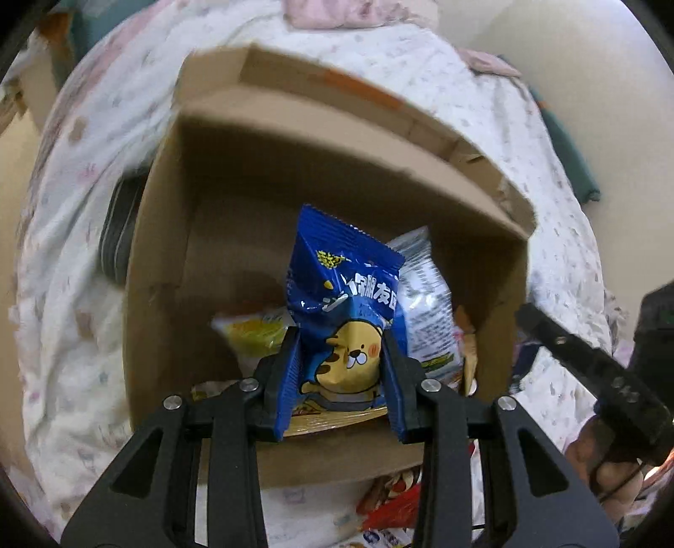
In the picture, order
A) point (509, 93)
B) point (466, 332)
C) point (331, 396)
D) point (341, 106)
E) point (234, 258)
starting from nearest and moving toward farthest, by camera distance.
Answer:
point (331, 396) → point (234, 258) → point (466, 332) → point (341, 106) → point (509, 93)

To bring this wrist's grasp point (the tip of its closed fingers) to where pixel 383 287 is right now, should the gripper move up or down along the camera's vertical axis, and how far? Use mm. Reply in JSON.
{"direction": "up", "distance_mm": 27}

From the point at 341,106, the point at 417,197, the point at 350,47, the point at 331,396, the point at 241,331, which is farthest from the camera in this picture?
the point at 350,47

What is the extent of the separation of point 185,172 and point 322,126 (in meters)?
0.086

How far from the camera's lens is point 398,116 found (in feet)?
0.875

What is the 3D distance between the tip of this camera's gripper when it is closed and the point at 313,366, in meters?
0.030

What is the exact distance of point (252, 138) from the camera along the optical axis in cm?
11.1

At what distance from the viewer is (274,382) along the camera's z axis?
7.9 cm

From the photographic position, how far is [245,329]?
0.135 m

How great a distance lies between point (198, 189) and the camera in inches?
6.77

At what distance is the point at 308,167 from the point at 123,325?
0.123 meters

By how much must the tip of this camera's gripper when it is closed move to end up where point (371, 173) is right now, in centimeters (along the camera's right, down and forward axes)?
(1.9, -8.9, 0.6)

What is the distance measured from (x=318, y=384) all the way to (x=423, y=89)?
583 millimetres

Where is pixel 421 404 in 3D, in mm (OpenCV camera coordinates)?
(26, 42, 71)

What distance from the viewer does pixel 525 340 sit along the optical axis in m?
0.139

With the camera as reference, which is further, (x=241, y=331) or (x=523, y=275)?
(x=523, y=275)

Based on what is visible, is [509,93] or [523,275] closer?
[523,275]

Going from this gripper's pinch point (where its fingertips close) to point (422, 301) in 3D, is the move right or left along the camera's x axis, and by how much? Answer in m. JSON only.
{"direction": "right", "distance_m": 0.048}

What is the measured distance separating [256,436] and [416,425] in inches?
1.86

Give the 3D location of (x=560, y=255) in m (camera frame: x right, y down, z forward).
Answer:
(0.599, -0.042, 0.510)

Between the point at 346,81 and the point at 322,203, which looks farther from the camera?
the point at 346,81

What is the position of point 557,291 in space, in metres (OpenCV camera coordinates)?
(0.514, 0.050, 0.449)

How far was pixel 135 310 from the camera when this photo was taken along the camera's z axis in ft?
0.285

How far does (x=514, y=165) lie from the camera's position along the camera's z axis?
515 millimetres

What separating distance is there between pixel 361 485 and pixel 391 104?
413 mm

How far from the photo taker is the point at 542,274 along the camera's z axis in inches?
16.24

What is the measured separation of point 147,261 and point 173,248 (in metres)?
0.048
